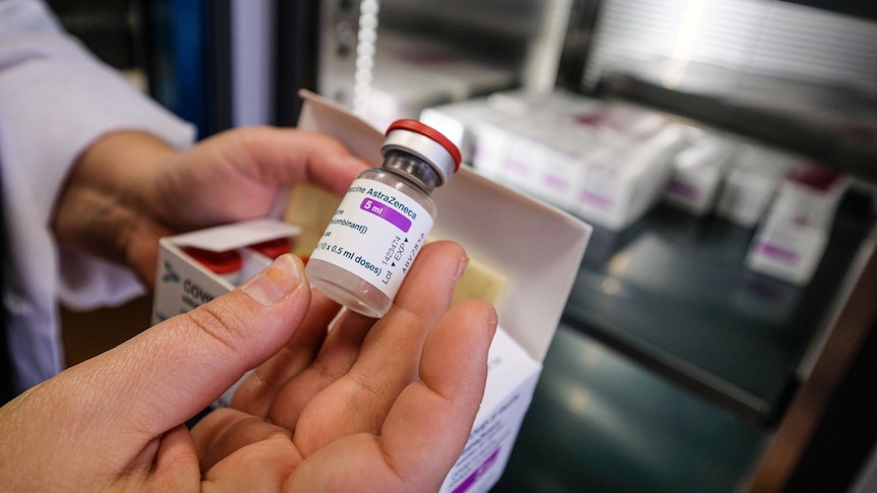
The distance from the camera to the open box lid is 8.1 inches.
The direct distance between the surface at 477,361 and the vaccine vial at pixel 383,220 works out to 1.7 inches.
The open box lid at pixel 487,231 and the red vial cap at pixel 428,134 are 1.6 inches apart.
The estimated distance from the surface at 479,190 to the surface at 738,344 is 5.6 inches.
In camera coordinates, the vaccine vial at pixel 383,220 has a depth of 6.7 inches.
The distance from the camera to the surface at 479,288 exceeds that to the red vial cap at pixel 428,134 by 1.3 inches.
